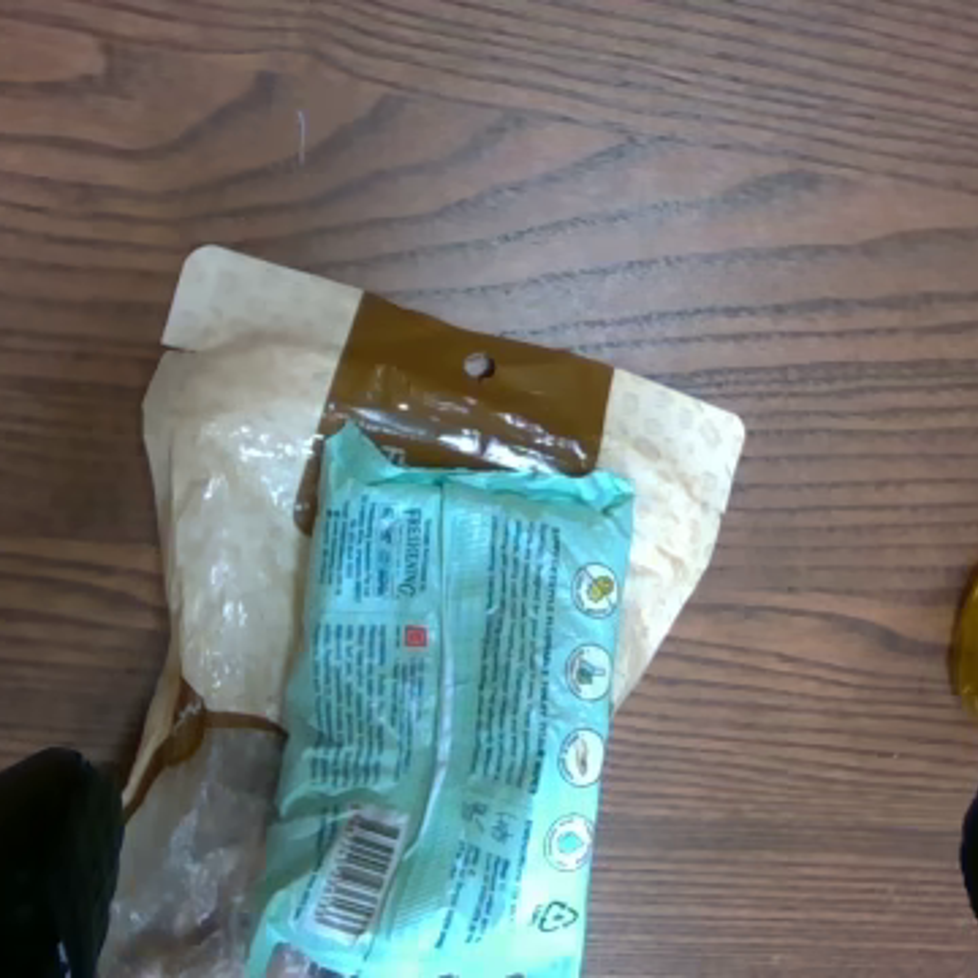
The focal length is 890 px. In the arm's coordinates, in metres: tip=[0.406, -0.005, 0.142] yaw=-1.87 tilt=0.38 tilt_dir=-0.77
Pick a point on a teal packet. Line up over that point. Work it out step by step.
Teal packet: at (463, 588)
Spot straight below the gripper: (441, 583)
Gap right in the picture ≈ 0.005 m
Gap up in the picture ≈ -0.002 m
Picture right, in the arm's axes = (cos(yaw), sin(yaw)) = (cos(-1.87), sin(-1.87)) = (-0.295, -0.956)
Picture up, in the arm's axes = (-sin(yaw), cos(yaw)) = (0.956, -0.295)
Move = gap right · picture right + gap up · picture up = 0.005 · (-0.295, -0.956) + (-0.002) · (0.956, -0.295) = (-0.003, -0.004) m
New position = tip + move = (0.406, -0.005) + (-0.003, -0.004) = (0.403, -0.009) m
Distance to move = √((-0.003)² + (-0.004)²) = 0.005 m
Already lined up (within 0.02 m)? 0.005 < 0.02, so yes
